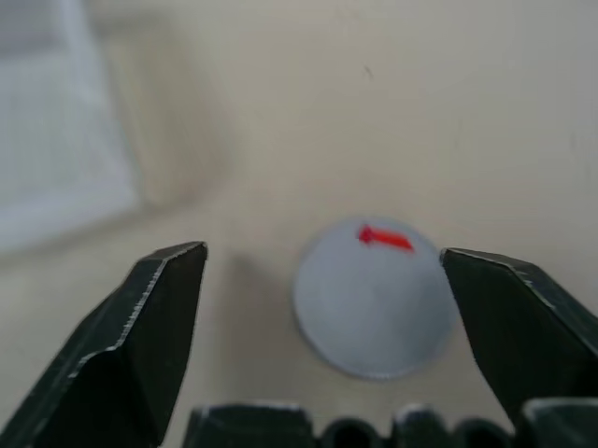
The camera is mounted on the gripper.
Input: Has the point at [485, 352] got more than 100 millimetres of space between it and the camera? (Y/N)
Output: N
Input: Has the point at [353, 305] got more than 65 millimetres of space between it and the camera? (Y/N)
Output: Y
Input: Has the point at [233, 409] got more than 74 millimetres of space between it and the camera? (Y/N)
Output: N
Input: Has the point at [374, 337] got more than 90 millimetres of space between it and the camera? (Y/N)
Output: Y
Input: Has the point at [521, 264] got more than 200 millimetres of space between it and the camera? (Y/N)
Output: N
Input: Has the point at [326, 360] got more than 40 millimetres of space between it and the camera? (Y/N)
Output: Y
